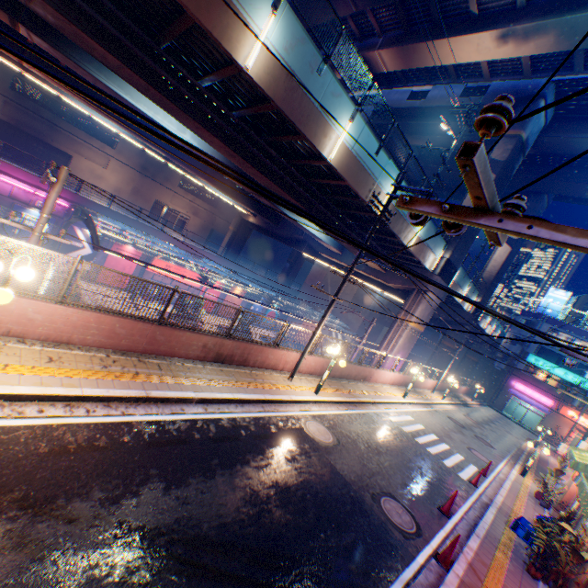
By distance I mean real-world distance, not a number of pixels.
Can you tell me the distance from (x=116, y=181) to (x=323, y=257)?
3337 cm

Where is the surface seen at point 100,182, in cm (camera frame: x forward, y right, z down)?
(4197, -2761, -1594)

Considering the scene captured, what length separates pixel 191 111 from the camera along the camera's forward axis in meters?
12.1

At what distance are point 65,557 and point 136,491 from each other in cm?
129

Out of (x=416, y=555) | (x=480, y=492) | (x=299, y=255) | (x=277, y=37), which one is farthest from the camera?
(x=299, y=255)

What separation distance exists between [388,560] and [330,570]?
179 cm

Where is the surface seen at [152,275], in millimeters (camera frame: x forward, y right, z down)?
(31094, -15012, -1992)

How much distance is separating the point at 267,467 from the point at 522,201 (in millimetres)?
7592

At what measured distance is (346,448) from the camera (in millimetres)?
10227

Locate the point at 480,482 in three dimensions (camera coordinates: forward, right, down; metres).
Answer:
(13.55, 8.57, 8.70)

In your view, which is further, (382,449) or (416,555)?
(382,449)

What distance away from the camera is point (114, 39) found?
9.91 meters

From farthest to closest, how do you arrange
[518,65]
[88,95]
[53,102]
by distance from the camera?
[53,102], [518,65], [88,95]

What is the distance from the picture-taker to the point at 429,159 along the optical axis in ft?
128

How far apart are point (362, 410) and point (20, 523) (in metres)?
13.2

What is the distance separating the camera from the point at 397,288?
86.8 feet

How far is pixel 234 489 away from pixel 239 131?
45.6 ft

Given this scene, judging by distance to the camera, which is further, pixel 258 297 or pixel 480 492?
pixel 258 297

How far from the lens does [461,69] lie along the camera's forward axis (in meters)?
23.7

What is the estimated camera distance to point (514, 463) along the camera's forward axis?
2002 cm

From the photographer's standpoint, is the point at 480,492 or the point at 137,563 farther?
the point at 480,492

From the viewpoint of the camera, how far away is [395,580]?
20.0 ft

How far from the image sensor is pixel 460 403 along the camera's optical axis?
32.1 m
